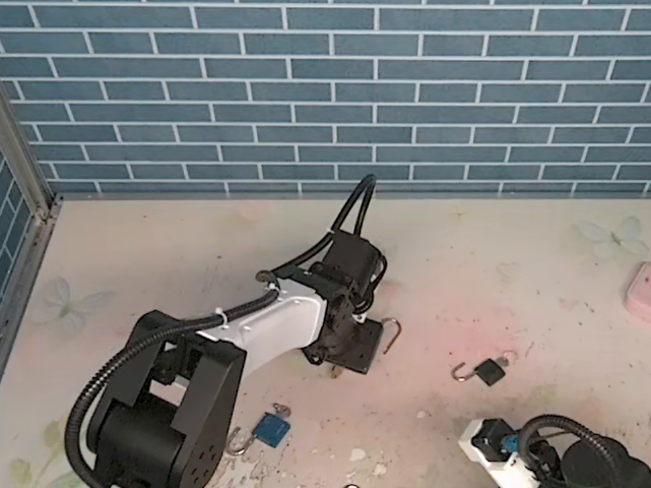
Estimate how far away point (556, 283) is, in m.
1.118
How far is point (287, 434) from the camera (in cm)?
96.1
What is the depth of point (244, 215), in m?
1.224
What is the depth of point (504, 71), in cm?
108.9
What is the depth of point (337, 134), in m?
1.176
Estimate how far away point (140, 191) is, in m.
1.271
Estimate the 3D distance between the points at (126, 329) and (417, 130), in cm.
53.0
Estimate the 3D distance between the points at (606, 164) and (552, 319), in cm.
30.8
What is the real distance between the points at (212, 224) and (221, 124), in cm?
16.0
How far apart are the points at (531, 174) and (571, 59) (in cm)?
22.6
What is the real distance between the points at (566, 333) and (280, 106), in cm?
54.2
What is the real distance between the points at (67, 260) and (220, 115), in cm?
32.7
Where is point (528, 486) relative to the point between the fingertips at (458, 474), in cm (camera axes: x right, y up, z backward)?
5.6, 1.4, 9.3
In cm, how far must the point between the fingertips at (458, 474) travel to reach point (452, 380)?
22.6
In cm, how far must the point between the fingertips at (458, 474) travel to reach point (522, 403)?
22.8
